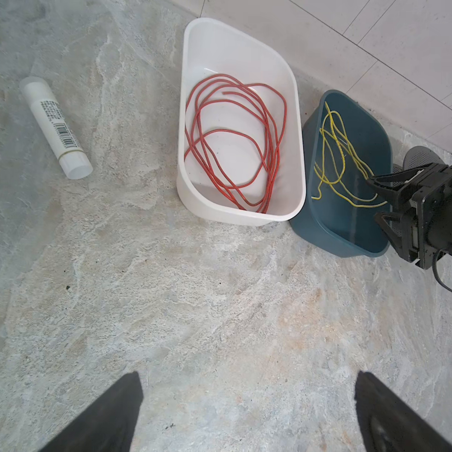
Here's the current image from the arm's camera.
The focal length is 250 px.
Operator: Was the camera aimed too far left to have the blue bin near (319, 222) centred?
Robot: yes
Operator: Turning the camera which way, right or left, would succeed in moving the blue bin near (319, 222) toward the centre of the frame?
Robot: right
